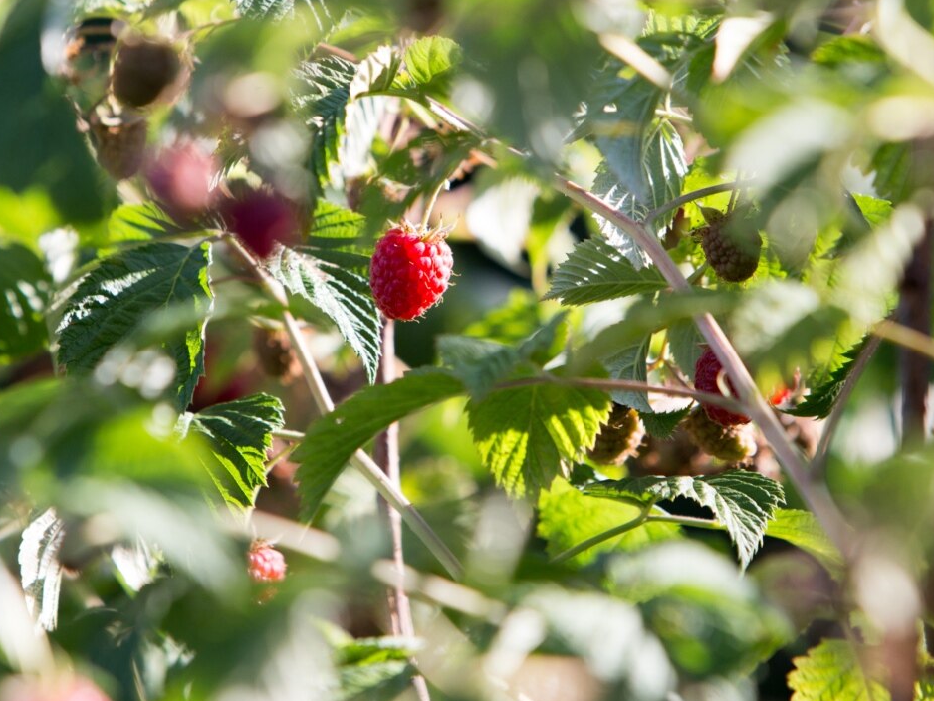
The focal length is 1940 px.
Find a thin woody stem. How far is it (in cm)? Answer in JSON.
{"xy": [326, 408], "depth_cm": 41.1}
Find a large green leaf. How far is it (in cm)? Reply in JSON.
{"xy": [713, 495], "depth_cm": 40.1}
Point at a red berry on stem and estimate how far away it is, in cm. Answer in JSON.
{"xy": [409, 272], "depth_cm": 41.3}
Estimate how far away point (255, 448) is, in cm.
39.5
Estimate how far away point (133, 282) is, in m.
0.407
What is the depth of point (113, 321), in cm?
39.6
